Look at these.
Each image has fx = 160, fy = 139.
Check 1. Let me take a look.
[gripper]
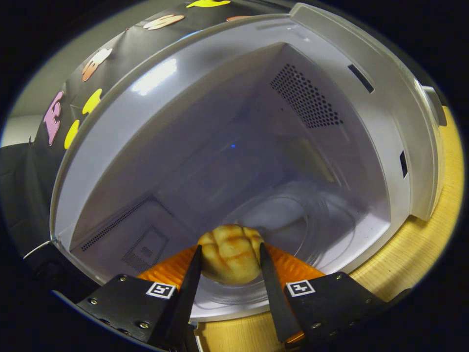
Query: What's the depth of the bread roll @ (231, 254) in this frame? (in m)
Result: around 0.116 m
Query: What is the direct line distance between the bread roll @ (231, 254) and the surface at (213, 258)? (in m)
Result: around 0.016 m
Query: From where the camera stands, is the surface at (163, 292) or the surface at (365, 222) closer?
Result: the surface at (163, 292)
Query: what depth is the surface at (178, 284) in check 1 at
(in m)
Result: around 0.071 m
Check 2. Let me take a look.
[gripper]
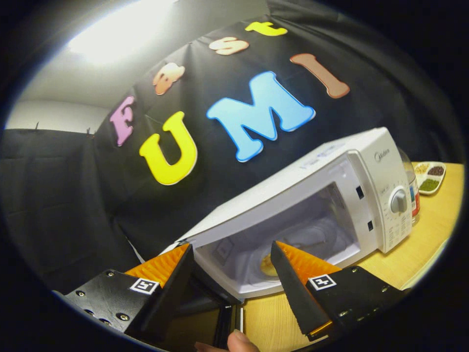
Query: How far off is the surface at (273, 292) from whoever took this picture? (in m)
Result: around 0.218 m
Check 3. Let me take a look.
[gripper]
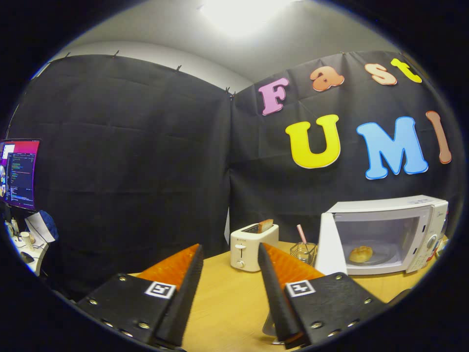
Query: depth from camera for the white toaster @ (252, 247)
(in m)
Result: around 0.464 m
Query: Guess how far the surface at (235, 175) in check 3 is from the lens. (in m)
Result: around 1.073 m
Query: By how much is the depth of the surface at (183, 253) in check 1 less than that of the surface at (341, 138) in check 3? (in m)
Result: 0.517 m
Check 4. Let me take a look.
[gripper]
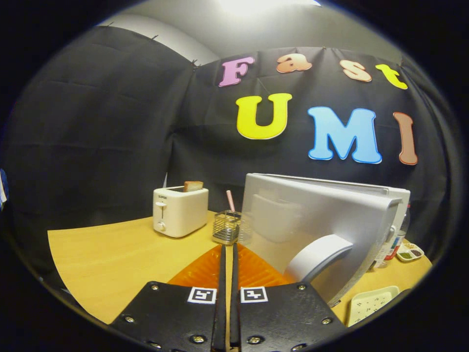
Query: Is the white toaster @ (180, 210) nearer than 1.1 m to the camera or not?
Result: yep
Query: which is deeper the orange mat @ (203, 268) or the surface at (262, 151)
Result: the surface at (262, 151)
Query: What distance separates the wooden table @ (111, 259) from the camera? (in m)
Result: around 0.266 m
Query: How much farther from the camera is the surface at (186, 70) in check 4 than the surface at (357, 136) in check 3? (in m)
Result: 0.371 m
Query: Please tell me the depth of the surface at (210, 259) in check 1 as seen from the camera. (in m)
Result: around 0.116 m
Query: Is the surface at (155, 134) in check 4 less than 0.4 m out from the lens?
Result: nope
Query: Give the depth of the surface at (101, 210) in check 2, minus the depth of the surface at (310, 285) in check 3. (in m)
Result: 0.604 m
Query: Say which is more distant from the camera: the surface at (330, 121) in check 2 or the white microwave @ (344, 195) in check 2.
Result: the surface at (330, 121) in check 2
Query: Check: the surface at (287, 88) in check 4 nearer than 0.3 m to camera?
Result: nope
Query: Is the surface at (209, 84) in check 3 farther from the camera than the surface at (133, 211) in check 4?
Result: yep
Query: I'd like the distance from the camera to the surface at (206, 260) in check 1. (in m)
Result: around 0.116 m
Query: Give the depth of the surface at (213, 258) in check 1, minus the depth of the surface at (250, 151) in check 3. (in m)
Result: -0.898 m
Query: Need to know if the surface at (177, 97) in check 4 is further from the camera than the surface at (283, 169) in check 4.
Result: yep
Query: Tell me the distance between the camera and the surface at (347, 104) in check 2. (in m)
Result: around 0.444 m
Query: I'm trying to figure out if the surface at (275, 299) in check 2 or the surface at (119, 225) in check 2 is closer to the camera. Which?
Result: the surface at (275, 299) in check 2
